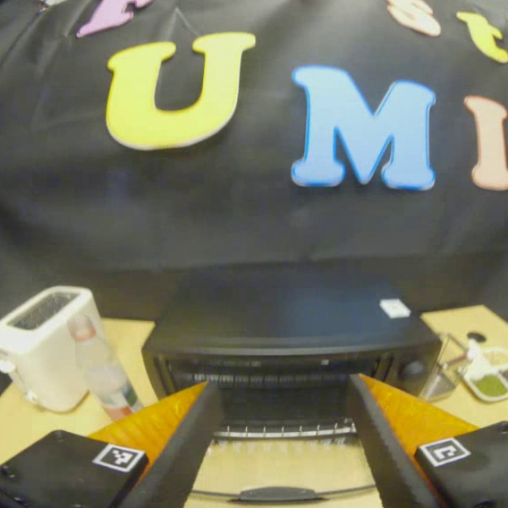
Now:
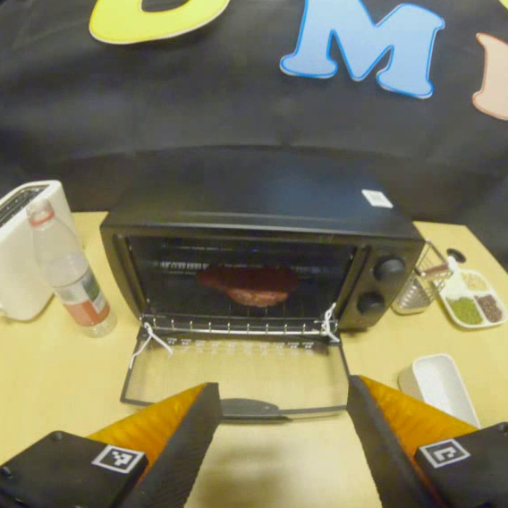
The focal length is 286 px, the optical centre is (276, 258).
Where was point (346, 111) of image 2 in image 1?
[358, 215]
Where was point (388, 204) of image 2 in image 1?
[406, 311]
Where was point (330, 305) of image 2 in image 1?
hidden
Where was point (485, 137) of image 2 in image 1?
[488, 213]
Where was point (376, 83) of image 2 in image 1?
[382, 182]
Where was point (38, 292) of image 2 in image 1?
[74, 389]
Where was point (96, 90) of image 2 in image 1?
[120, 199]
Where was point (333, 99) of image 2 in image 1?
[344, 205]
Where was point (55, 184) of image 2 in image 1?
[86, 293]
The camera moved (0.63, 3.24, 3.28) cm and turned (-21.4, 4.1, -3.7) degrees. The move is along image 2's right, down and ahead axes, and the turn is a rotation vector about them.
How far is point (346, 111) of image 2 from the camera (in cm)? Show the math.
In image 1: (358, 215)
Lens distortion: too large to triangulate
Depth ≈ 51.1 cm
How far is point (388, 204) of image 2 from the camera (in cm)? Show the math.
In image 1: (406, 311)
Lens distortion: too large to triangulate
Depth ≈ 34.3 cm
